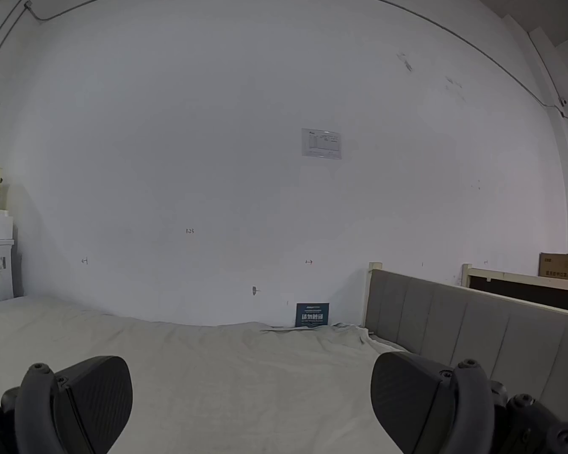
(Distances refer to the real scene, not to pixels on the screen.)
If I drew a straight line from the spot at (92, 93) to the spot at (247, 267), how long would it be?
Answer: About 1.512 metres.
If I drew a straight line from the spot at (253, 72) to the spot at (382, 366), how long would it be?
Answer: About 1.517 metres.
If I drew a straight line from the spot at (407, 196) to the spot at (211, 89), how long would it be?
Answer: About 1.295 metres.
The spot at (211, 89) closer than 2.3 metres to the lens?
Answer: yes
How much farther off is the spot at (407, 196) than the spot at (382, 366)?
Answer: I'd say 1.248 metres.
